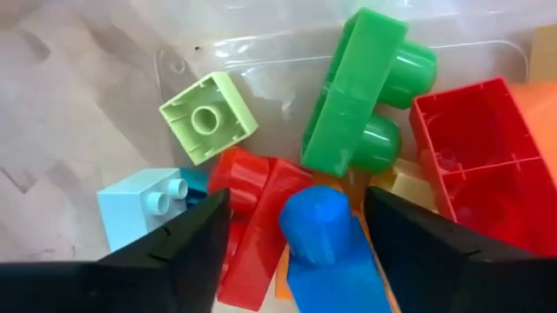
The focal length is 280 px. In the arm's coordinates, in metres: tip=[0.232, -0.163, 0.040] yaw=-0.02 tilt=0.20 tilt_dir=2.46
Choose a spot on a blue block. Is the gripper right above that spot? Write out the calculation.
Blue block: at (318, 230)
Where the gripper would land: (303, 204)
Offset right in the image: about 0.006 m
Offset up in the image: about -0.005 m
Image right, in the arm's axes = (cos(yaw), sin(yaw)) = (cos(-0.02), sin(-0.02)) = (1.000, -0.020)
Image up, in the arm's axes = (-sin(yaw), cos(yaw)) = (0.020, 1.000)
Move = offset right * image right + offset up * image up = 0.006 * (1.000, -0.020) + (-0.005) * (0.020, 1.000) = (0.006, -0.005) m
New position = tip + move = (0.232, -0.163) + (0.006, -0.005) = (0.238, -0.168) m
Distance to move = sqrt(0.006^2 + (-0.005)^2) = 0.008 m
Lined up (within 0.02 m)? 0.008 < 0.02, so yes
